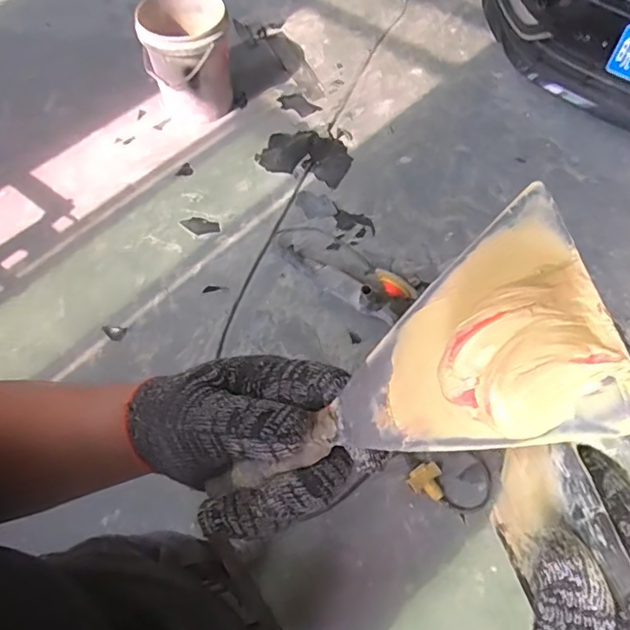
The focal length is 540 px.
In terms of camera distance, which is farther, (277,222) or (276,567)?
(277,222)

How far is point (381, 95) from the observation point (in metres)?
2.03

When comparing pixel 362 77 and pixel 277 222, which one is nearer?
pixel 277 222

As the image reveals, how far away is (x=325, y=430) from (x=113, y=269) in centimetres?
161.7

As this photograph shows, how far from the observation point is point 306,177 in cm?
188.2

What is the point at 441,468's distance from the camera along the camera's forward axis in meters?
1.33

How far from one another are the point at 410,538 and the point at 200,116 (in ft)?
5.33

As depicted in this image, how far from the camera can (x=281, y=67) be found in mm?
2178

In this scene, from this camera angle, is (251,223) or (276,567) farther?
(251,223)

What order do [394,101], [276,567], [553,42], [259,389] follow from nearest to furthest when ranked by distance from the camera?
1. [259,389]
2. [276,567]
3. [553,42]
4. [394,101]

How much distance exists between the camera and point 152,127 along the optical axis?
2.09 metres

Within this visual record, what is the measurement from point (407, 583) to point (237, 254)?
1039 mm

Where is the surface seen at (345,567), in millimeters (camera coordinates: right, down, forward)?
(71, 584, 1256)

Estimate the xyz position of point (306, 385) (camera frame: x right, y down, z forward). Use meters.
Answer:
(-0.004, 0.032, 0.247)

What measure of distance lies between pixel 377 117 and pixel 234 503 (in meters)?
1.98

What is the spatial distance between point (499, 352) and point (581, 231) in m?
1.86

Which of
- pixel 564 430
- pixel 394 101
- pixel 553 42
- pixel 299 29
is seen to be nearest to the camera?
pixel 564 430

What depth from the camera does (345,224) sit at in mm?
1740

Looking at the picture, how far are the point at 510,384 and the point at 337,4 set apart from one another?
8.232 ft

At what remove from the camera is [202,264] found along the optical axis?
5.550 feet

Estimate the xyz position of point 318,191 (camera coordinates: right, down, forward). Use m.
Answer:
(0.014, -0.432, 1.893)

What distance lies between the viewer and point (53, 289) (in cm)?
168.1

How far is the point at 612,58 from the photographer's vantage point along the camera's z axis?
1512 mm
